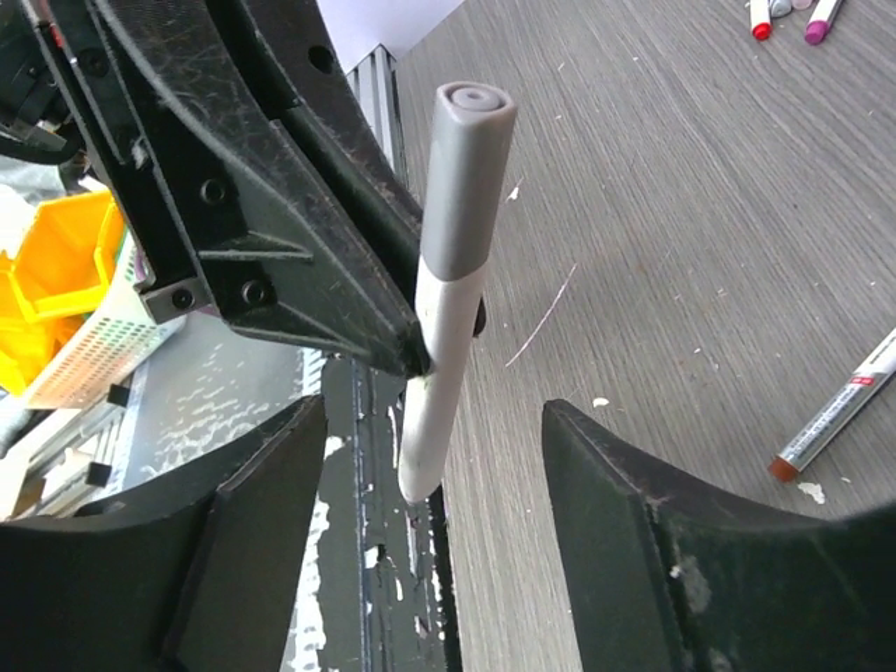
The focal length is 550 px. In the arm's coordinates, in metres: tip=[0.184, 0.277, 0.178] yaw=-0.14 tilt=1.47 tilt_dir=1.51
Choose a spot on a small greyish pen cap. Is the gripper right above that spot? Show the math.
Small greyish pen cap: pixel (473, 118)
Spot straight below the gripper: (432, 408)
Gap right in the image ≈ 0.057 m
Gap up in the image ≈ 0.005 m
Image right, in the arm's axes = (cos(yaw), sin(yaw)) = (cos(-0.14), sin(-0.14)) = (0.990, -0.140)
Image up, in the arm's axes = (-sin(yaw), cos(yaw)) = (0.140, 0.990)
Move = gap right * image right + gap up * image up = 0.057 * (0.990, -0.140) + 0.005 * (0.140, 0.990) = (0.057, -0.003) m
Goal = tip + move = (0.184, 0.277) + (0.057, -0.003) = (0.241, 0.274) m
Distance to move = sqrt(0.057^2 + (-0.003)^2) = 0.057 m
Lined up (within 0.02 m)? 0.057 >= 0.02, so no
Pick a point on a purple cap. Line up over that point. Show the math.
Purple cap: pixel (816, 31)
Spot straight below the gripper: (432, 408)
Gap right in the image ≈ 0.152 m
Gap up in the image ≈ 0.242 m
Image right, in the arm's axes = (cos(yaw), sin(yaw)) = (cos(-0.14), sin(-0.14)) = (0.990, -0.140)
Image up, in the arm's axes = (-sin(yaw), cos(yaw)) = (0.140, 0.990)
Move = gap right * image right + gap up * image up = 0.152 * (0.990, -0.140) + 0.242 * (0.140, 0.990) = (0.184, 0.218) m
Goal = tip + move = (0.184, 0.277) + (0.184, 0.218) = (0.368, 0.495) m
Distance to move = sqrt(0.184^2 + 0.218^2) = 0.285 m
Already lined up (within 0.02 m)? 0.285 >= 0.02, so no
